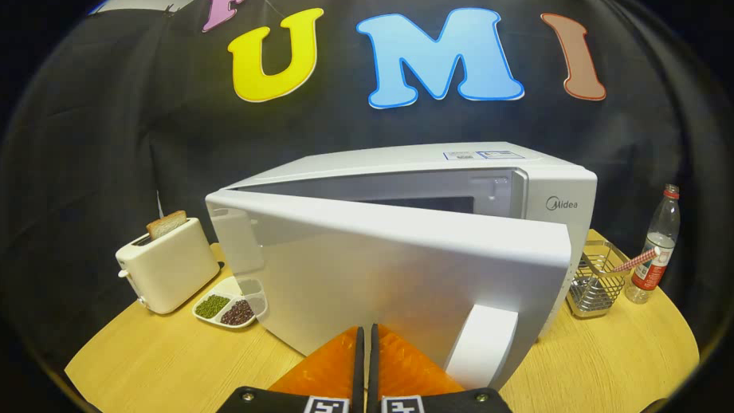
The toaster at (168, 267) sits 389 mm from the camera.
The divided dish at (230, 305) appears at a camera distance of 393 mm.
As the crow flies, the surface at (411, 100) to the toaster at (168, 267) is 650 mm.
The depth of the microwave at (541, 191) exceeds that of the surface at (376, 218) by 40 mm.
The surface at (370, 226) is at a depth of 126 mm.
